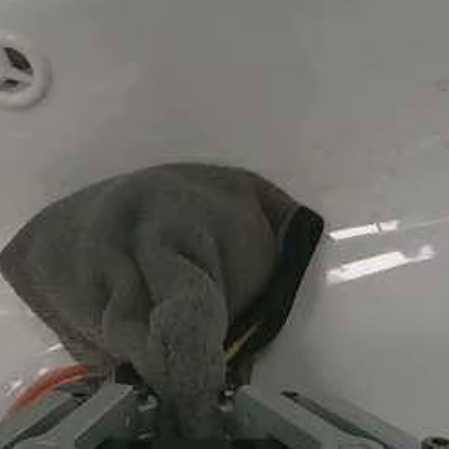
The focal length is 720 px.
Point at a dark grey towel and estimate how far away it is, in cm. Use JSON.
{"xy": [157, 263], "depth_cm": 20.6}
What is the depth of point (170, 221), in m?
0.217
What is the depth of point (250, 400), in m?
0.160
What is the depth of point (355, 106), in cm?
22.6
